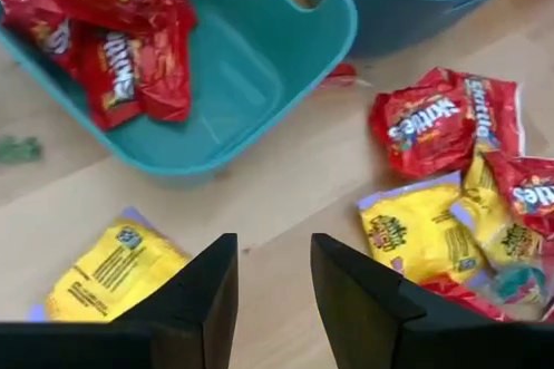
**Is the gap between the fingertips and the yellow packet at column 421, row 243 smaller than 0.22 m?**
yes

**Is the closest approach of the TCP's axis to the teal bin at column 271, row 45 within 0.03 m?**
no

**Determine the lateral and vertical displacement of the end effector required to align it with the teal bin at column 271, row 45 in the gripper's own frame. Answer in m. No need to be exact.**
right by 0.01 m, up by 0.06 m

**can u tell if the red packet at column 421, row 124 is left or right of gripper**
right

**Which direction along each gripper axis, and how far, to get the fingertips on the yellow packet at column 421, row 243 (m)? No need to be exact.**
right by 0.11 m, down by 0.06 m, forward by 0.11 m

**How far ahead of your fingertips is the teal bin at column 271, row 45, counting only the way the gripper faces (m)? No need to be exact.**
0.16 m

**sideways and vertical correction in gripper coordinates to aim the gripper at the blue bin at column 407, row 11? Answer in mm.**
right by 86 mm, up by 80 mm

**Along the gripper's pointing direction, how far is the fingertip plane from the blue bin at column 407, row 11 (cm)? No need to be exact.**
13 cm

